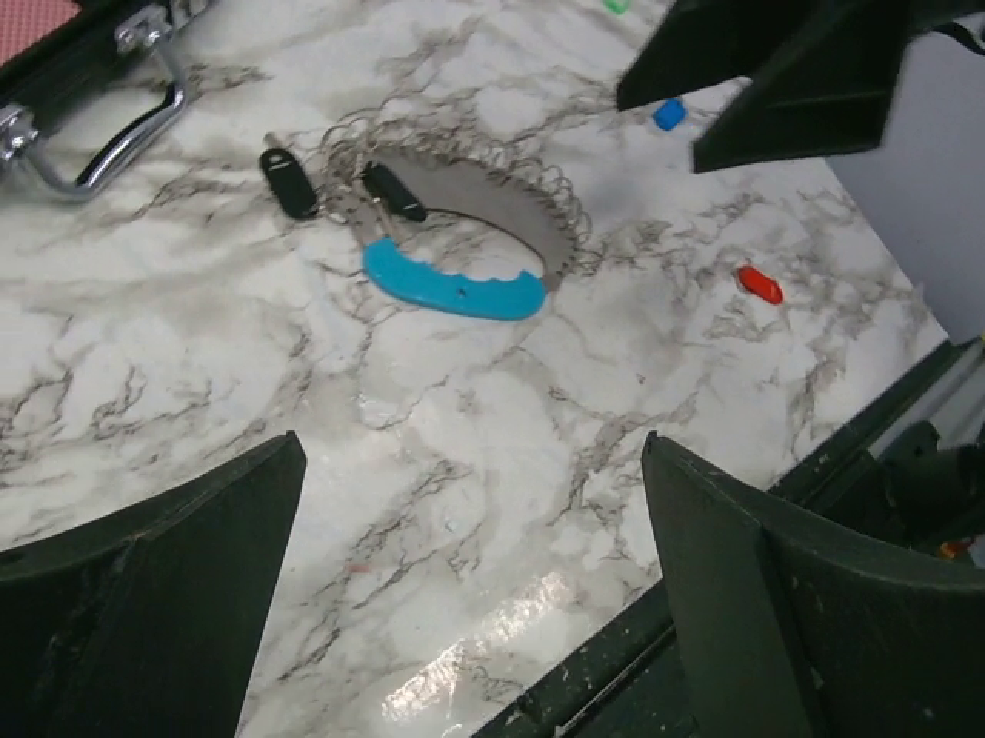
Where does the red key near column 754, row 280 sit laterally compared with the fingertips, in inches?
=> 8.7 right
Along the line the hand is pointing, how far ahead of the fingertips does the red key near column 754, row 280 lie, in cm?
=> 29.8
